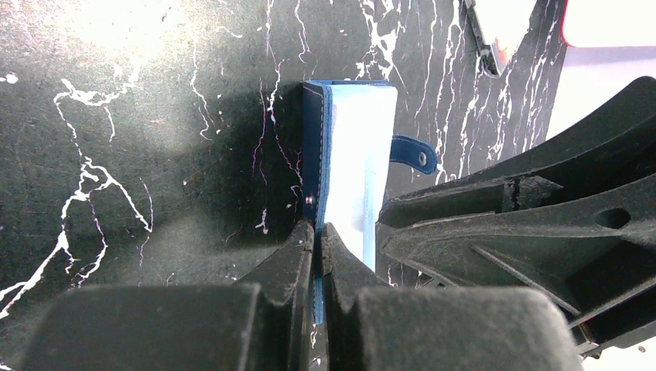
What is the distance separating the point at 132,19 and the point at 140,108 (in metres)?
0.034

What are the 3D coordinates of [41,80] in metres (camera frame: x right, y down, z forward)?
(-0.097, -0.037, 0.114)

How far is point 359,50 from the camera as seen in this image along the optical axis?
217 millimetres

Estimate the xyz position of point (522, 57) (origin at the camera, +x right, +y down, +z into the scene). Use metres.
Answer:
(0.255, -0.167, 0.420)

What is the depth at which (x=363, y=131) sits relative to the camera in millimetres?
186

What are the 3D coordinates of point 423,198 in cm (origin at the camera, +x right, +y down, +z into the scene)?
(4.9, 0.5, 16.0)

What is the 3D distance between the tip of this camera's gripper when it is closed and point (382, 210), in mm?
42

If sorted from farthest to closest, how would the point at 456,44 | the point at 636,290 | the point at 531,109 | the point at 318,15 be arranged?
1. the point at 531,109
2. the point at 456,44
3. the point at 318,15
4. the point at 636,290

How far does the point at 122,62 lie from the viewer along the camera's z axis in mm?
129

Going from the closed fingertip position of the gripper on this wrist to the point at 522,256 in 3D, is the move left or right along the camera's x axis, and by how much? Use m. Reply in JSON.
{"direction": "right", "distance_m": 0.083}

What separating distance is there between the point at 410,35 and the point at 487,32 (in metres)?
0.116

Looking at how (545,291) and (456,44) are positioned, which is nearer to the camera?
(545,291)

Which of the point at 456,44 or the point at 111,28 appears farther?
the point at 456,44

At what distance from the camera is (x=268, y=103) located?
179mm

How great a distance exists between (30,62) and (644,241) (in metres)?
0.213

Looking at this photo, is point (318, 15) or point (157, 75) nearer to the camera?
point (157, 75)

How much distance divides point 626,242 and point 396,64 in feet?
0.581

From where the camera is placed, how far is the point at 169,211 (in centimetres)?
15.6

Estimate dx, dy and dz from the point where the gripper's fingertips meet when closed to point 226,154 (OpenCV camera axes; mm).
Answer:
(-46, -35, 20)

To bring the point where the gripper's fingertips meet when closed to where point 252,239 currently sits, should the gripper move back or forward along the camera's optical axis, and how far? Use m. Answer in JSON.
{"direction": "forward", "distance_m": 0.045}

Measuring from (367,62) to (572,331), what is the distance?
0.186 m

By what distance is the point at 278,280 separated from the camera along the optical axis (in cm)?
8.2

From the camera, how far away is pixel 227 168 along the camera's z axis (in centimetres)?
17.2

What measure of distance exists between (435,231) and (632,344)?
9.0cm

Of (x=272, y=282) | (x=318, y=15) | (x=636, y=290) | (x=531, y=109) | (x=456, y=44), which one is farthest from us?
(x=531, y=109)

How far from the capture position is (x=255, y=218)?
192mm

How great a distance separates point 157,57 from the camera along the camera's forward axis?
137 mm
